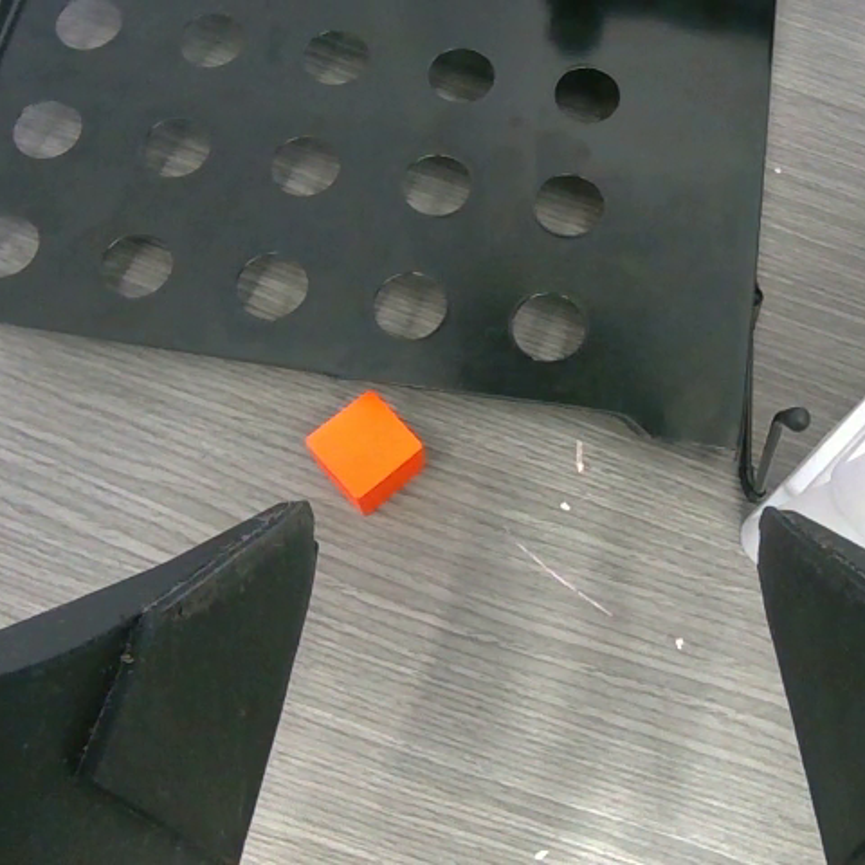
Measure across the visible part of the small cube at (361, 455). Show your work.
Real span ~ 2.6 cm
Endpoints: (332, 480), (401, 422)
Span in pixels = sqrt((401 - 332)**2 + (480 - 422)**2) = 90 px
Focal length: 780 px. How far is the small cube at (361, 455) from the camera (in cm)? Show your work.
Depth = focal length * real span / span in pixels = 780 * 2.6 / 90 = 22.5 cm
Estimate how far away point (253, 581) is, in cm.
11.8
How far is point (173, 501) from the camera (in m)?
0.24
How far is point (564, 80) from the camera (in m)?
0.30
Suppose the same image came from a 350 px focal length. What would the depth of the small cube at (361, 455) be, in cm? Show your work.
Depth = focal length * real span / span in pixels = 350 * 2.6 / 90 = 10.1 cm
